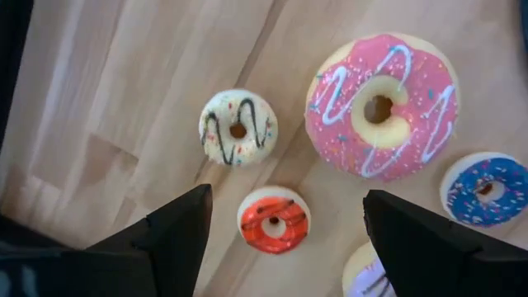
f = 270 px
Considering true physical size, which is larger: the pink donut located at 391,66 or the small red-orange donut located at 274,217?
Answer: The pink donut.
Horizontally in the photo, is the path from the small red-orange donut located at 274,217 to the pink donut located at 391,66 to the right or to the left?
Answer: Right.
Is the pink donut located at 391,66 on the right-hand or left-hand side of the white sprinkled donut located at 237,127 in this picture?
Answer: Right.
